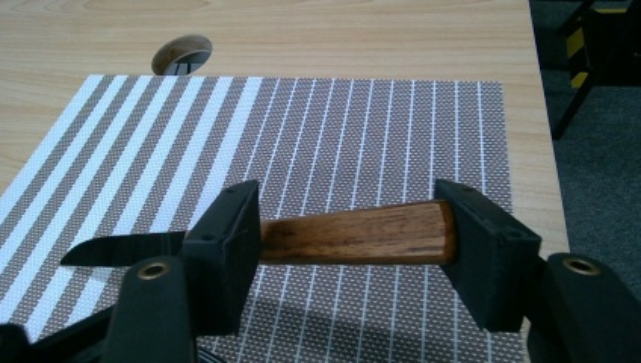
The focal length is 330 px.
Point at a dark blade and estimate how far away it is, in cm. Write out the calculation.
Location: (114, 251)
Endpoints: (122, 236), (124, 265)
Apparent size = √((124 − 122)² + (265 − 236)²) = 29 px
True size ≈ 1.4 cm
Depth = focal length × true size / apparent size = 330 × 1.4 / 29 = 15.9 cm
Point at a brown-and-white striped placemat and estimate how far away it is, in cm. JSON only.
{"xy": [345, 144], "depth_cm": 19.1}
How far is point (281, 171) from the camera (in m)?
0.189
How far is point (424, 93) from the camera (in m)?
0.202
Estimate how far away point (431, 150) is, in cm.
18.1
